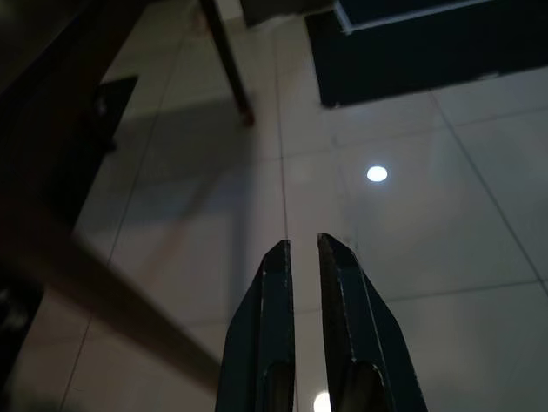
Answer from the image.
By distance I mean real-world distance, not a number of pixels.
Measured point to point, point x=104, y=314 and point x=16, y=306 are 31.0 inches apart.
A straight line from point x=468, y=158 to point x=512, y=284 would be 15.4 inches long.
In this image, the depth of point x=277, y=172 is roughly 46.2 inches.
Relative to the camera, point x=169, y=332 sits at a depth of 19.6 inches.
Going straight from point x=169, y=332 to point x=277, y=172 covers 29.5 inches.
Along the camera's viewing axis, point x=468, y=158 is 40.2 inches out.
